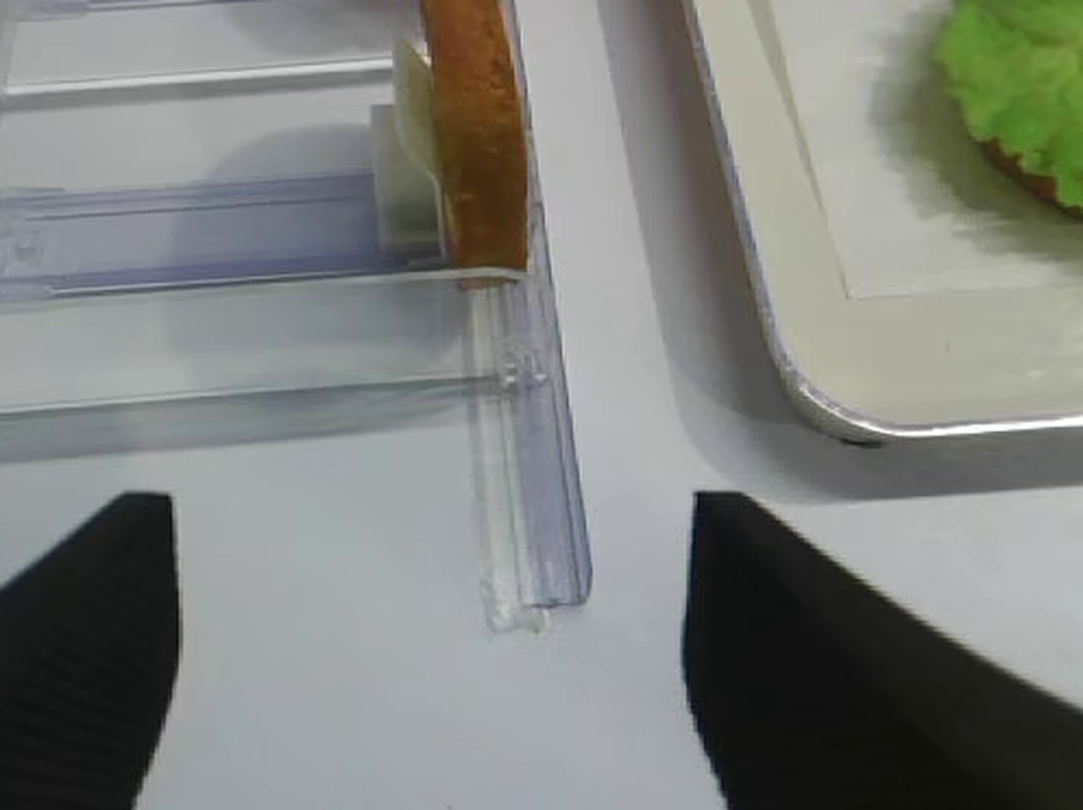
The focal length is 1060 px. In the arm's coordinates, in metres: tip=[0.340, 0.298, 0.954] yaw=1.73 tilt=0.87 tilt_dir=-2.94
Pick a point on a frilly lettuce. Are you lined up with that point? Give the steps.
Frilly lettuce: at (1047, 35)
Where the gripper would land if lowered vertically: (463, 746)
Gap right in the image ≈ 0.170 m
Gap up in the image ≈ 0.180 m
Image right, in the arm's axes = (cos(yaw), sin(yaw)) = (cos(1.73), sin(1.73)) = (-0.159, 0.987)
Image up, in the arm's axes = (-sin(yaw), cos(yaw)) = (-0.987, -0.159)
Move = gap right × image right + gap up × image up = 0.170 × (-0.159, 0.987) + 0.180 × (-0.987, -0.159) = (-0.205, 0.139) m
Target = tip + move = (0.340, 0.298) + (-0.205, 0.139) = (0.135, 0.437) m
Distance to move = √((-0.205)² + 0.139²) = 0.248 m
Lined up (within 0.02 m)? 0.248 ≥ 0.02, so no
